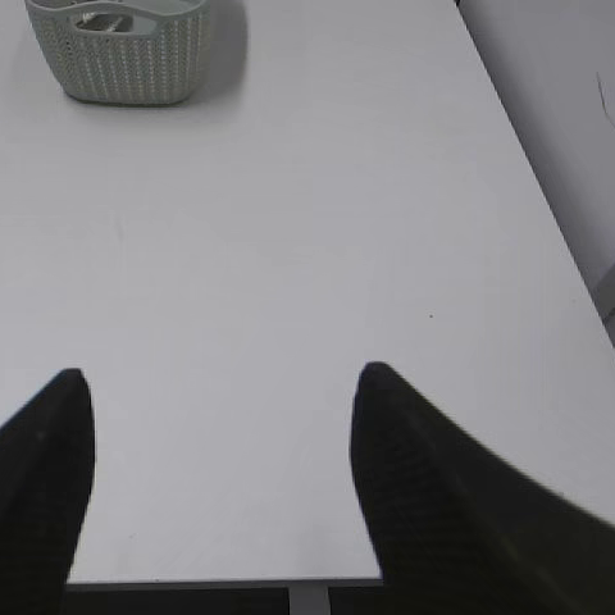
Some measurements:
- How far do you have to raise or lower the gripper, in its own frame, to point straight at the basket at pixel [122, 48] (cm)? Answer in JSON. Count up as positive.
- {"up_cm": 3.8}
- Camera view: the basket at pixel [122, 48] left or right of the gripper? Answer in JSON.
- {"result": "left"}
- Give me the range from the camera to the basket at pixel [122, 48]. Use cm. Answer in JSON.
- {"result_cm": 47.5}
